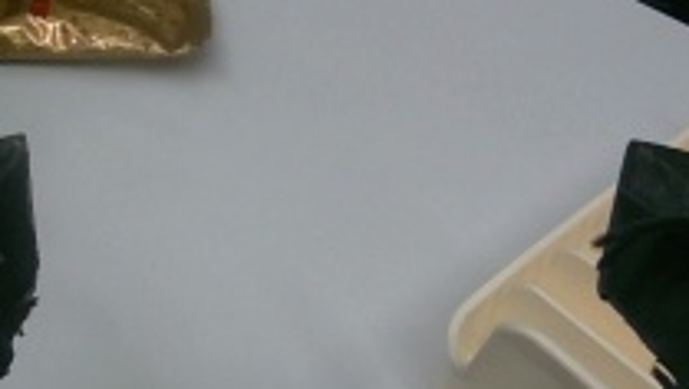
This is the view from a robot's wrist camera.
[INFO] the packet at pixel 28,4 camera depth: 350 millimetres
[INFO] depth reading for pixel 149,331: 262 millimetres
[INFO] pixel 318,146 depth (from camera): 354 millimetres
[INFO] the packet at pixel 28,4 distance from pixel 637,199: 342 millimetres
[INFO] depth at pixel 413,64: 420 millimetres
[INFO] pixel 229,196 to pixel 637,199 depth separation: 227 millimetres
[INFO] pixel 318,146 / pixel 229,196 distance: 58 millimetres
